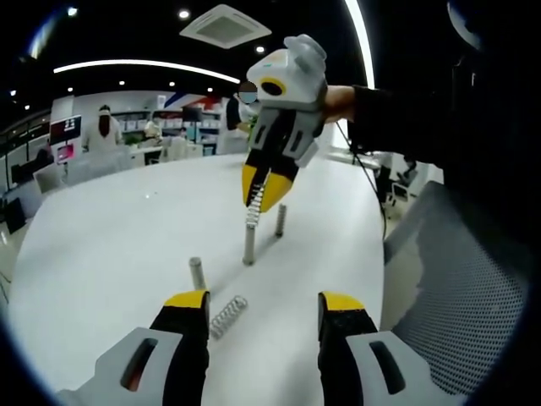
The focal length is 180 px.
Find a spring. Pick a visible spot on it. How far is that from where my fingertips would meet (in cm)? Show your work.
Where the fingertips would meet: pixel (273, 292), depth ~ 11.6 cm
Spring: pixel (254, 209), depth ~ 21.1 cm
Forward = object depth - fingertip depth = 21.1 - 11.6 = 9.5 cm
Right of the fingertips ~ -2.0 cm
Down from the fingertips ~ -5.8 cm
Distance = sqrt(forward**2 + right**2 + down**2) = sqrt(9.5**2 + (-2.0)**2 + (-5.8)**2) = 11.3 cm
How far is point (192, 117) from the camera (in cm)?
331.0
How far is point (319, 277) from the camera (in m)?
0.219
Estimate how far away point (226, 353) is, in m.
0.114
